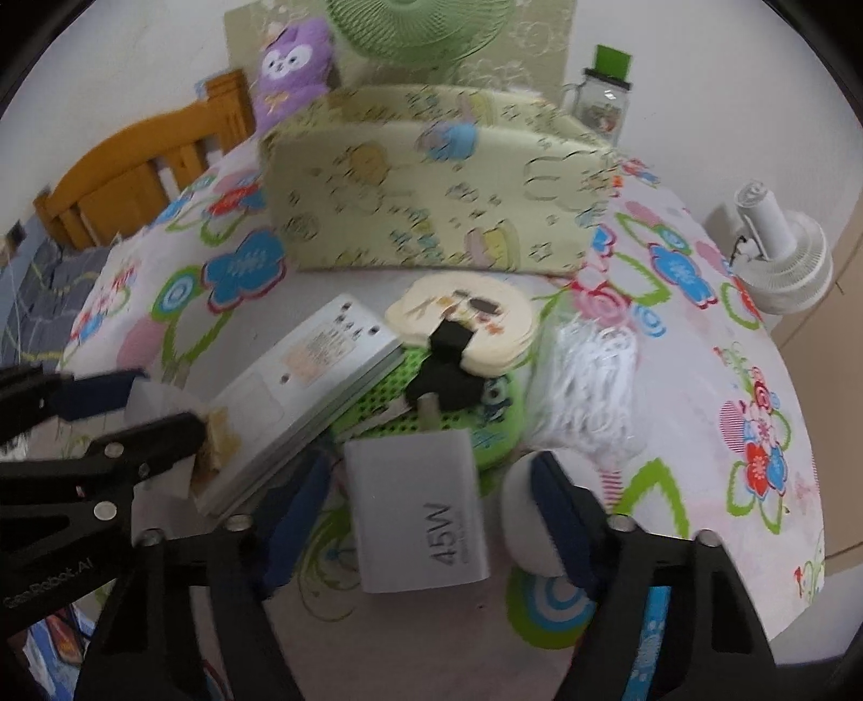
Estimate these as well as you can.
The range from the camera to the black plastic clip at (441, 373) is 15.1 centimetres.
